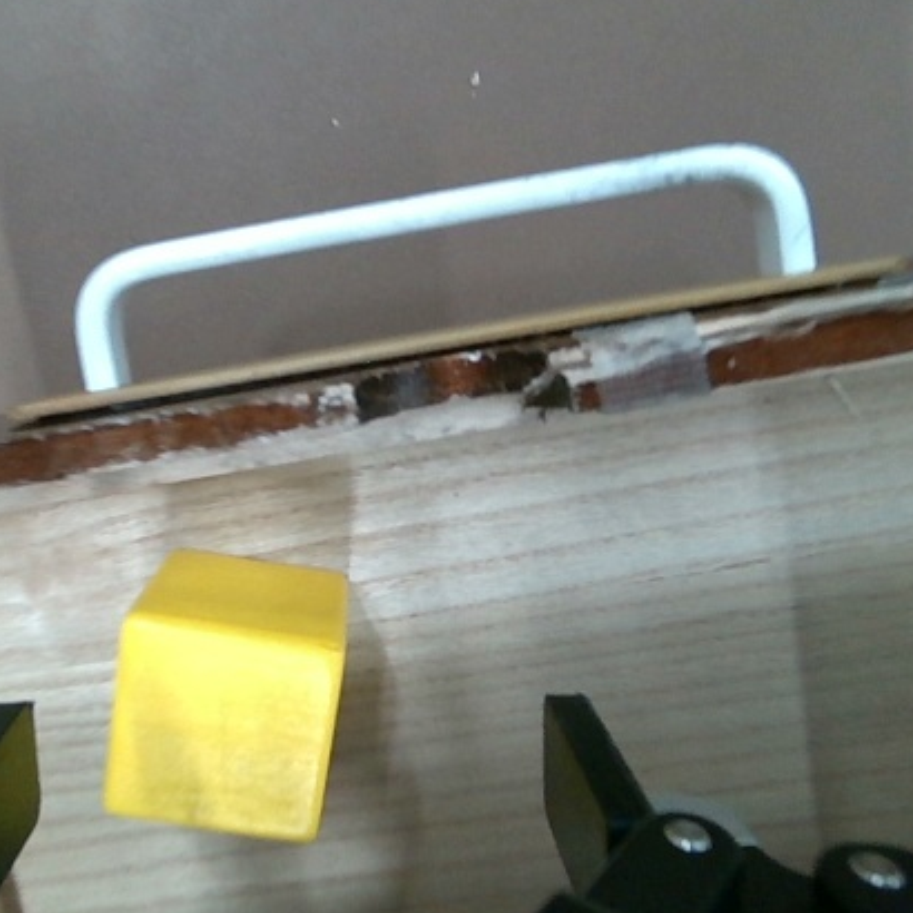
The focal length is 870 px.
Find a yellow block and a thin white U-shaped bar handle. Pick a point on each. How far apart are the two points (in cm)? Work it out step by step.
Yellow block: at (232, 642), depth ≈ 18.4 cm
Thin white U-shaped bar handle: at (751, 168), depth ≈ 18.4 cm
Difference across the image ≈ 15.1 cm
Depth difference = 18.4 - 18.4 = 0.0 cm
Straight-line distance = √(difference across the image² + depth difference²) = √(15.1² + 0.0²) = 15.1 cm
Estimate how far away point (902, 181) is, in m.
0.327
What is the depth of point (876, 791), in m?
0.241
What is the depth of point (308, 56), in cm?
31.8
